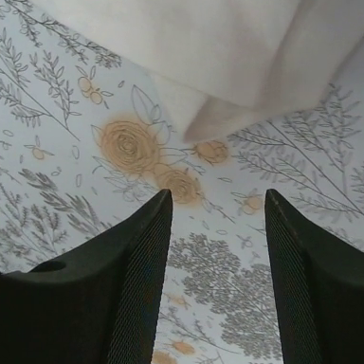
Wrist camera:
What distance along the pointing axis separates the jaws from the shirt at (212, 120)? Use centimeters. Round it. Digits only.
7
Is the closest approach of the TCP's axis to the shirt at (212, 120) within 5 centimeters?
Yes.
